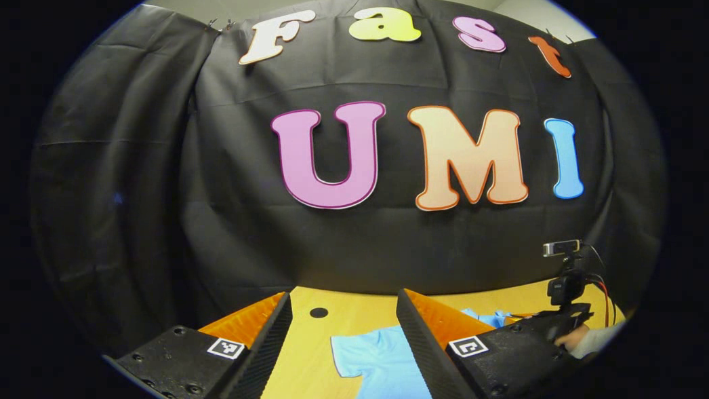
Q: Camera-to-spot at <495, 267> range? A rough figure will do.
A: 52 cm
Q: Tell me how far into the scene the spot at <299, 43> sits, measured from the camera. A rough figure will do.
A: 50 cm
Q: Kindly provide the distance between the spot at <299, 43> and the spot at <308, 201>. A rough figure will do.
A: 57 cm
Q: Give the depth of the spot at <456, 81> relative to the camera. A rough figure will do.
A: 45 cm
